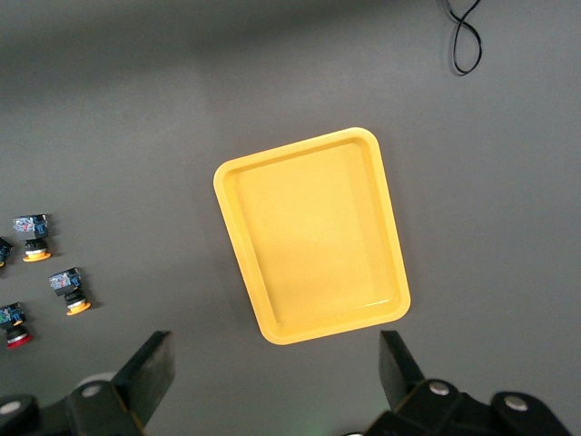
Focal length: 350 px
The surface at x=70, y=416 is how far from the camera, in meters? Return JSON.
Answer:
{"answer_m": 0.096}
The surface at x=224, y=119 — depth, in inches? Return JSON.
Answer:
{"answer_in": 22.3}
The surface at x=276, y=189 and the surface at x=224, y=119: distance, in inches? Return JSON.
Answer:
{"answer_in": 5.5}
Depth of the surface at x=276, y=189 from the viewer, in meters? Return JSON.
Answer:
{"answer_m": 0.586}
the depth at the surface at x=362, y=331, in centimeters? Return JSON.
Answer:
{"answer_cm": 64.5}
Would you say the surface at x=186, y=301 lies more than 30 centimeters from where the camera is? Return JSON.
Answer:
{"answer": true}
